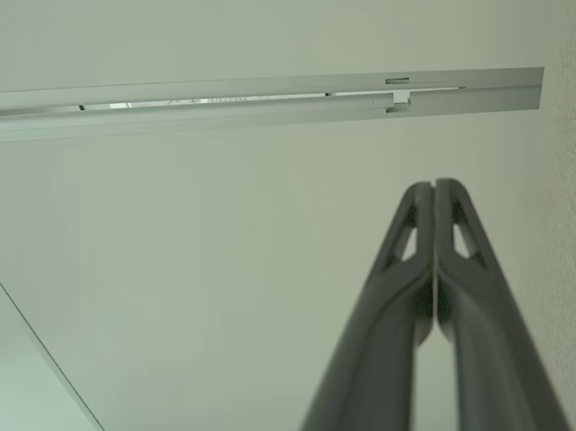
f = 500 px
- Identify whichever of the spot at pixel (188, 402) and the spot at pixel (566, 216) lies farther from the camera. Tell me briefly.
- The farther one is the spot at pixel (188, 402).
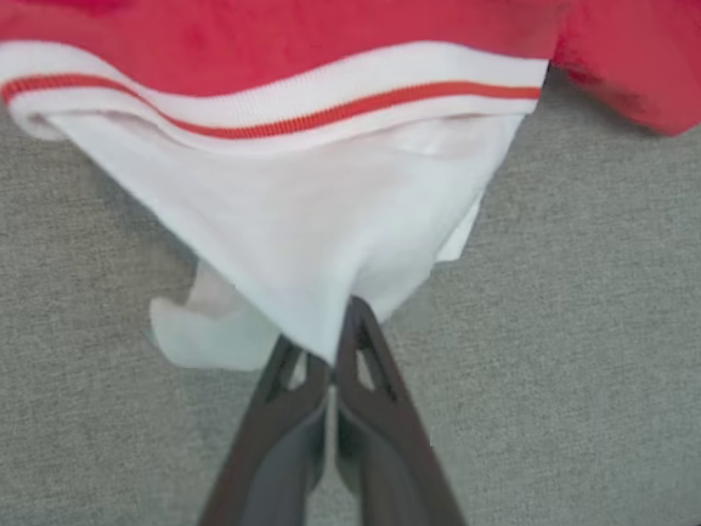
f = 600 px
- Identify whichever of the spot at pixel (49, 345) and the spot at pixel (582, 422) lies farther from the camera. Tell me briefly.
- The farther one is the spot at pixel (582, 422).
